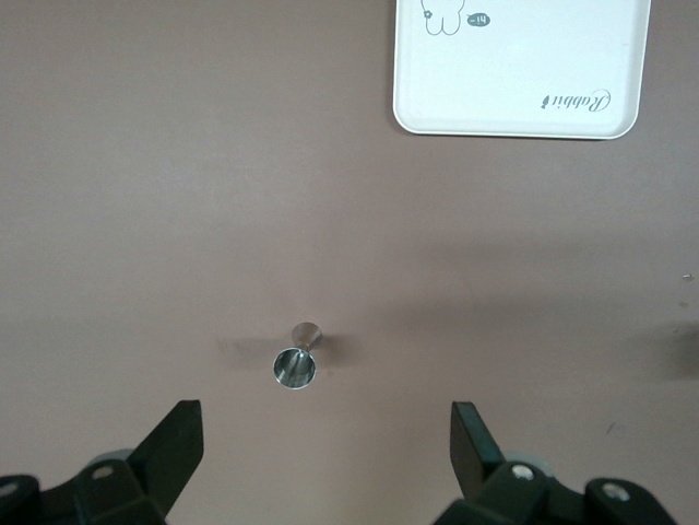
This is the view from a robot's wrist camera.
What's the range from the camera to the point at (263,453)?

Approximately 60.3cm.

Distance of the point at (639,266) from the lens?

Roughly 56.4cm from the viewpoint.

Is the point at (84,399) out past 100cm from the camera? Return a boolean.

False

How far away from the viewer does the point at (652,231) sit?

55.7cm, roughly.

